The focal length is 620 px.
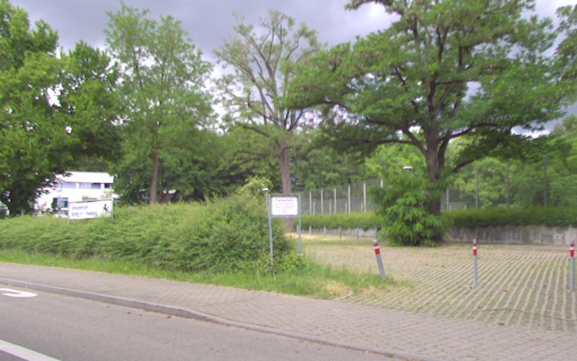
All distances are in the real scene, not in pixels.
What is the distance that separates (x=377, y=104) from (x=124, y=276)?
1263 centimetres

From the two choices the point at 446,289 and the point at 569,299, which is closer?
the point at 569,299

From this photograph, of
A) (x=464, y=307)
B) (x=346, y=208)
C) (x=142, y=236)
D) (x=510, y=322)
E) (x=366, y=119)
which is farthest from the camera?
(x=346, y=208)

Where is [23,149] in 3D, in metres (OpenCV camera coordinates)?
(-11.39, -1.30, 26.25)

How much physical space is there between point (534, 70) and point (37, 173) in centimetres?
2212

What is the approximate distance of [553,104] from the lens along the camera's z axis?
2467 centimetres

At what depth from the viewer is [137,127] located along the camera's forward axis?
30672 mm

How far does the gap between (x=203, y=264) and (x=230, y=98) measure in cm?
3190

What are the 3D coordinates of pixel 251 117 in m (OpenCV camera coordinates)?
(-2.51, -4.09, 41.85)

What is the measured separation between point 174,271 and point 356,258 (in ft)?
23.6

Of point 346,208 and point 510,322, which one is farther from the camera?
point 346,208

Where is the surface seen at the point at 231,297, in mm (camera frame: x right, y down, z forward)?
(-1034, 2045, 11059)

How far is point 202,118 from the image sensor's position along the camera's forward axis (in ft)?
106

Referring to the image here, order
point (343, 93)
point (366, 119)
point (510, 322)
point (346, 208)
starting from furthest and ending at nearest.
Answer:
point (346, 208)
point (343, 93)
point (366, 119)
point (510, 322)

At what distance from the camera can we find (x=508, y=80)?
2324cm

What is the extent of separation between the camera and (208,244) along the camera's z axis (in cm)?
1488

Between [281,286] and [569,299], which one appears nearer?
[569,299]

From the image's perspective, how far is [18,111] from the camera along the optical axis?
27.7m

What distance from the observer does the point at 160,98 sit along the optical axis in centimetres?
3074

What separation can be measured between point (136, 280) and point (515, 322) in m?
8.63

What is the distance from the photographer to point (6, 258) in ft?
68.4

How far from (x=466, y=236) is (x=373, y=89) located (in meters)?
10.7

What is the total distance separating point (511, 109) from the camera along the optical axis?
24.7 meters
